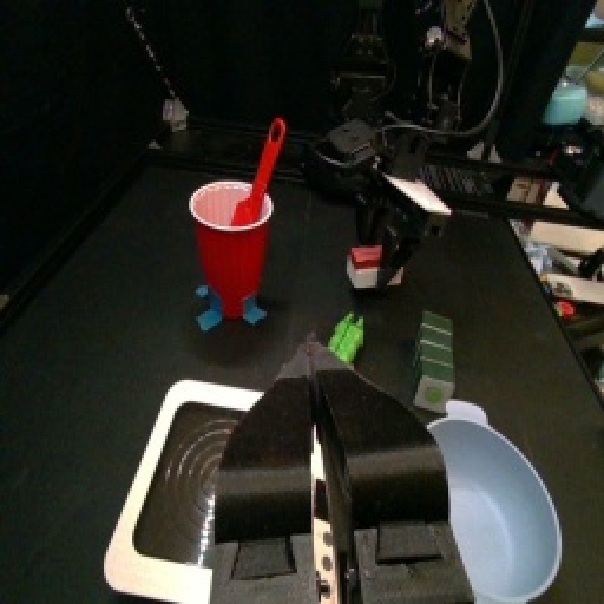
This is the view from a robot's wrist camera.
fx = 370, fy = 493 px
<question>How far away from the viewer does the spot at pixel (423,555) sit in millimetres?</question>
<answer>about 63 mm</answer>
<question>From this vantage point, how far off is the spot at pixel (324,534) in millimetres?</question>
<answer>about 299 mm</answer>
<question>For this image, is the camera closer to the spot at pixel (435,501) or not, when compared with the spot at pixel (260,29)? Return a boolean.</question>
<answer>true</answer>
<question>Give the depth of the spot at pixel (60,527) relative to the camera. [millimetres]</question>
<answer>about 329 mm</answer>
